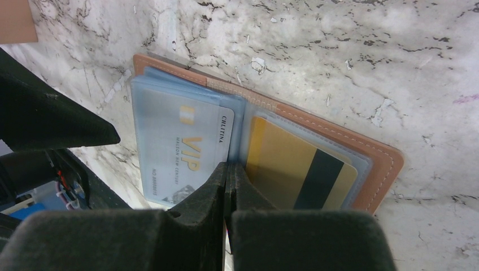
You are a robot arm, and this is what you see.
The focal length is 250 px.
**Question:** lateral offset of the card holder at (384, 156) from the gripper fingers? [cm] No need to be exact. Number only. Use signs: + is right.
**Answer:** 7

